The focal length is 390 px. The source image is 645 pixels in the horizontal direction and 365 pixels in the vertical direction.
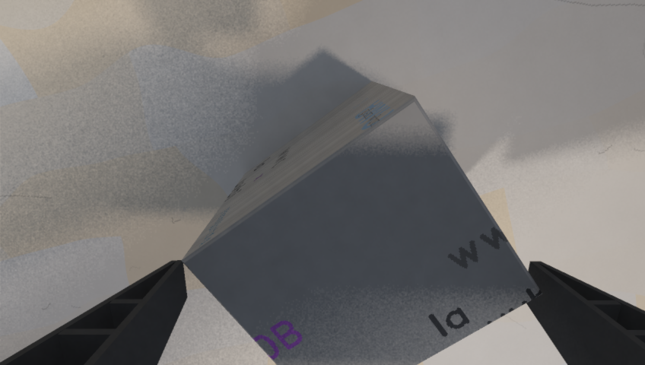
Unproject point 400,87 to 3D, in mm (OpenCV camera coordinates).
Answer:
(32, -39, 160)

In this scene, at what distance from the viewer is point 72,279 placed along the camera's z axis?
0.187 m

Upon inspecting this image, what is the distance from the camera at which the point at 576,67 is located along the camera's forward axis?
0.158 metres

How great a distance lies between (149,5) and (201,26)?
0.021 meters

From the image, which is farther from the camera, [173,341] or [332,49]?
[173,341]

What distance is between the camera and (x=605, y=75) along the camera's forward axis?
15.9cm

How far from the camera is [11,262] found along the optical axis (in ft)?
0.605

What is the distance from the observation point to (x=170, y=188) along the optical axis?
0.173 meters

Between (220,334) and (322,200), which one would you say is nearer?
(322,200)

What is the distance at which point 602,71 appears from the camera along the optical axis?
0.158 metres

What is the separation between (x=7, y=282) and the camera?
18.7 centimetres

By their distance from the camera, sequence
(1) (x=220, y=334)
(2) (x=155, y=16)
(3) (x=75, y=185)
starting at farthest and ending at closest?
(1) (x=220, y=334) > (3) (x=75, y=185) > (2) (x=155, y=16)

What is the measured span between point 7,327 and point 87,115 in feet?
0.391

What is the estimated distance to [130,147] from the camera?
0.168 meters

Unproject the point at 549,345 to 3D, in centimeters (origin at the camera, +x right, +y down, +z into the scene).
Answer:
(11.3, 8.1, 19.6)

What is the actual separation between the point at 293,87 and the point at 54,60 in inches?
3.81

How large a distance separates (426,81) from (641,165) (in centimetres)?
10.1
